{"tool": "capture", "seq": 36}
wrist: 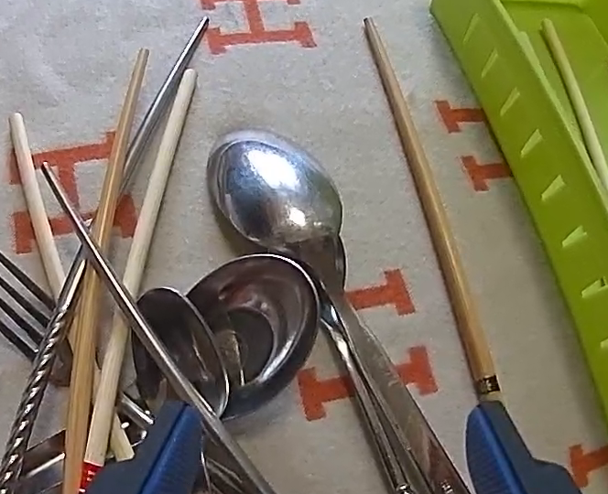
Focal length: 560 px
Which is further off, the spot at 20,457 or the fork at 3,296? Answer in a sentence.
Between the spot at 20,457 and the fork at 3,296, the object deeper in the scene is the fork at 3,296.
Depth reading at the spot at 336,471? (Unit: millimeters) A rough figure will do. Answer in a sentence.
The distance between the lens and the spot at 336,471 is 168 millimetres.
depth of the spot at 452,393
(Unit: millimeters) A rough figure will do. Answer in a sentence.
Seen from the camera, the spot at 452,393 lies at a depth of 183 millimetres.
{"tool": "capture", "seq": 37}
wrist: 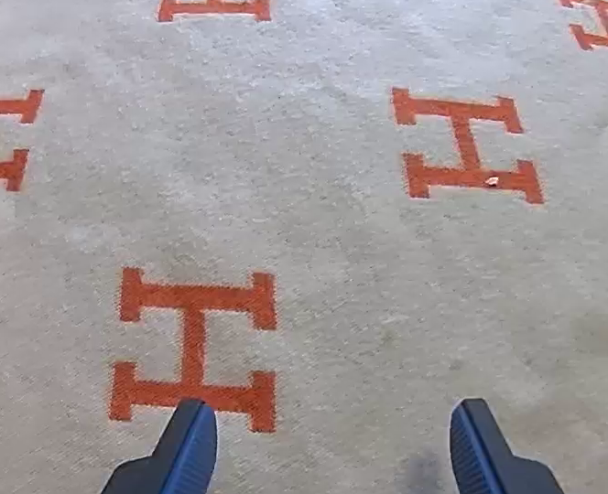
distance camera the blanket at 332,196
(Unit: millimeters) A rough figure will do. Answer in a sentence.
The blanket at 332,196 has a depth from the camera of 173 millimetres.
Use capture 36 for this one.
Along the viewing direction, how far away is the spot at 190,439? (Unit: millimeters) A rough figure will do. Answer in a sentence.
As far as I can tell, the spot at 190,439 is 109 millimetres from the camera.
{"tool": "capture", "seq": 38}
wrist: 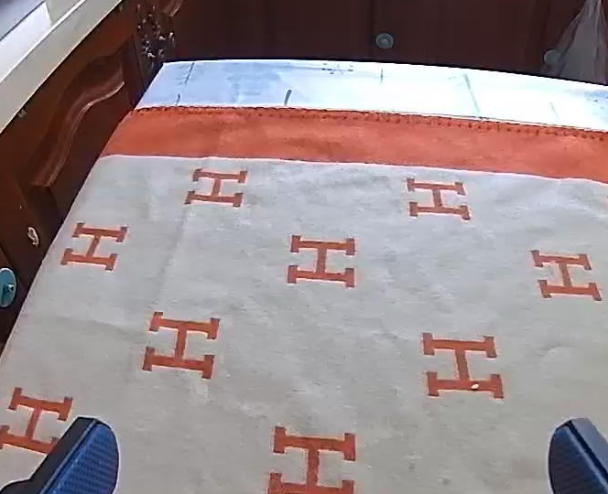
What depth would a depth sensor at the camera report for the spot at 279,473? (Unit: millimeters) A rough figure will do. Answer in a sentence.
The camera's distance to the spot at 279,473 comes out to 287 millimetres.
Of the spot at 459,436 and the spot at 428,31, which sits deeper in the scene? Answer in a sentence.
Comparing how far the spot at 459,436 and the spot at 428,31 are from the camera, the farther is the spot at 428,31.
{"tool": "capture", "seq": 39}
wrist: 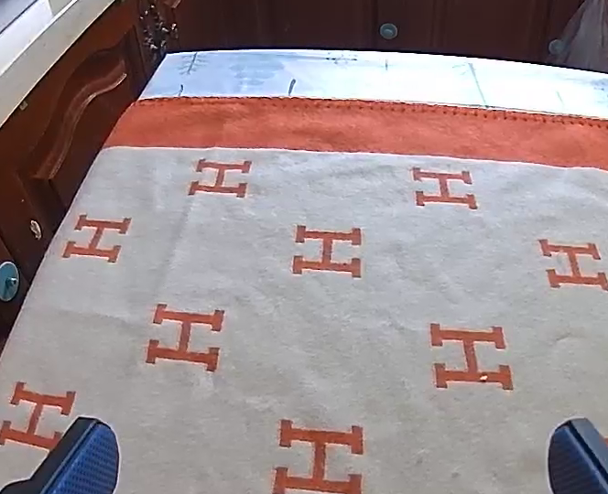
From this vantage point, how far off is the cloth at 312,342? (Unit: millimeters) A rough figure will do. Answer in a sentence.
The distance between the lens and the cloth at 312,342 is 337 millimetres.
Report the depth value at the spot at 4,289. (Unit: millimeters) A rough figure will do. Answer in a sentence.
The estimated depth of the spot at 4,289 from the camera is 471 millimetres.
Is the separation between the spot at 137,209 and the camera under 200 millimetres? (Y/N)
N
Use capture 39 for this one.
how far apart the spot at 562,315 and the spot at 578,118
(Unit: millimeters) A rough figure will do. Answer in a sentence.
The distance of the spot at 562,315 from the spot at 578,118 is about 237 millimetres.
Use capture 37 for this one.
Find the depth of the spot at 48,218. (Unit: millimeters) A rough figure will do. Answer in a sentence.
As far as I can tell, the spot at 48,218 is 169 millimetres from the camera.
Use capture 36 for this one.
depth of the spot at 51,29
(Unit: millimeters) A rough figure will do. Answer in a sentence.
The estimated depth of the spot at 51,29 from the camera is 220 millimetres.
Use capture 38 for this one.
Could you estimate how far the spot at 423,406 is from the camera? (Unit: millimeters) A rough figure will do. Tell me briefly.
The camera depth at the spot at 423,406 is 311 millimetres.
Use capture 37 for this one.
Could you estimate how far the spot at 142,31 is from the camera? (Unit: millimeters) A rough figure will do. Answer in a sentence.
The spot at 142,31 lies at roughly 204 millimetres from the camera.
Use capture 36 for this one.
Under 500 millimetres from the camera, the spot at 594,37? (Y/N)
Y
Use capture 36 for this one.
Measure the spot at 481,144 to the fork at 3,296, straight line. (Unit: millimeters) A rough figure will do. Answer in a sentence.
The real-world distance between the spot at 481,144 and the fork at 3,296 is approximately 196 millimetres.
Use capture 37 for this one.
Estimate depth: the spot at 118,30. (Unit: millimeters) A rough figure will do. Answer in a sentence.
The distance from the camera to the spot at 118,30 is 205 millimetres.
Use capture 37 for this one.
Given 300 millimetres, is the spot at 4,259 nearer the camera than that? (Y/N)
Y
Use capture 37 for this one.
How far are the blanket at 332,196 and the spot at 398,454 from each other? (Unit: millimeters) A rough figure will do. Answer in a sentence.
The actual distance between the blanket at 332,196 and the spot at 398,454 is close to 79 millimetres.
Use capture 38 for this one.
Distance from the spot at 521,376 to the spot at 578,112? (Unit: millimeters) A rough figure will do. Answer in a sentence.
The segment joining the spot at 578,112 and the spot at 521,376 has a length of 332 millimetres.
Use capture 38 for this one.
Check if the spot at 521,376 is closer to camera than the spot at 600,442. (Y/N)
N
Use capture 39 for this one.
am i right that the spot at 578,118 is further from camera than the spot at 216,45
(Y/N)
N
